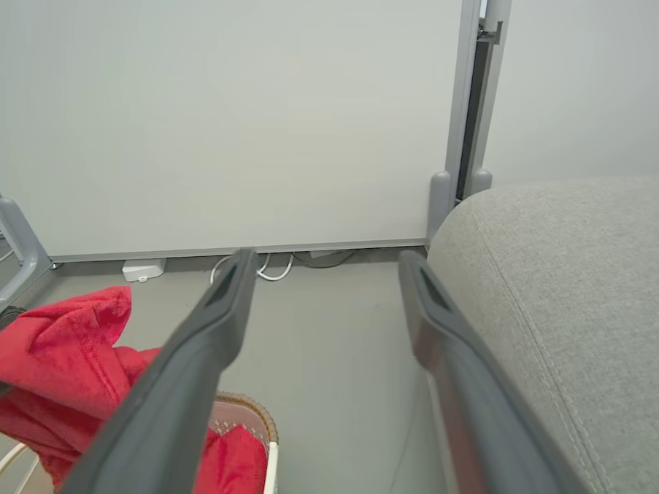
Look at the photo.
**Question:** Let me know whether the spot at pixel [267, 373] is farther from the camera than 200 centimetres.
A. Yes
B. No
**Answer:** B

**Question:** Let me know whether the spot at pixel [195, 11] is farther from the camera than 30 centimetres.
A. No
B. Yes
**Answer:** B

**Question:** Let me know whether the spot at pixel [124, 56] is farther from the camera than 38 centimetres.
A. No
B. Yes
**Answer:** B

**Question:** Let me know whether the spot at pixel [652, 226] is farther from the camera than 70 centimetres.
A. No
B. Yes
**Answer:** A

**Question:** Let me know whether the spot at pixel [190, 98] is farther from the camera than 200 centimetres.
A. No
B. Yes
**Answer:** A

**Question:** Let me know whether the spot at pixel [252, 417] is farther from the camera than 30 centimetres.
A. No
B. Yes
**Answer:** B

